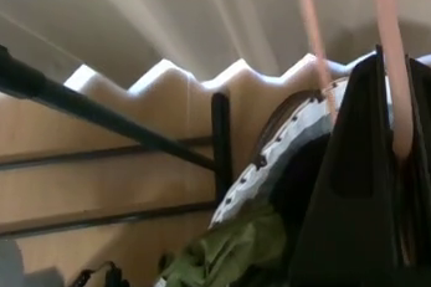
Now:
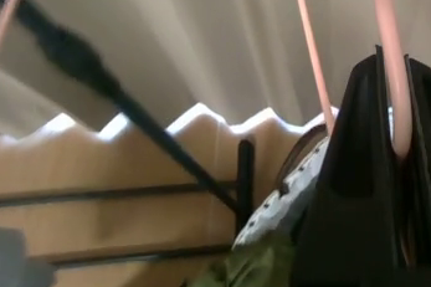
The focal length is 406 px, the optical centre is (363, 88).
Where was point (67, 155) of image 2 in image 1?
[24, 119]
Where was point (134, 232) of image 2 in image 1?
[109, 195]
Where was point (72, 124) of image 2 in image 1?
hidden
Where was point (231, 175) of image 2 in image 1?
[206, 131]
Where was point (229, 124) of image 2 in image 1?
[199, 80]
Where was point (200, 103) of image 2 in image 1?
[165, 59]
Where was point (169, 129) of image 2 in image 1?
[132, 89]
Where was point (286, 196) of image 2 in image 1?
[264, 167]
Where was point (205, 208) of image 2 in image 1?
[182, 166]
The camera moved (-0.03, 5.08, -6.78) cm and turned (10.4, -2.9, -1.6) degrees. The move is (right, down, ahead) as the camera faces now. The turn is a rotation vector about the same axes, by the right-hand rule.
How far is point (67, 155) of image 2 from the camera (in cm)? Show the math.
Same point in image 1: (24, 119)
Lens distortion: too large to triangulate
Depth by eye ≈ 101.6 cm
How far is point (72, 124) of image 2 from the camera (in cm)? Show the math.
Same point in image 1: hidden, so can't triangulate
Depth by eye ≈ 104.7 cm
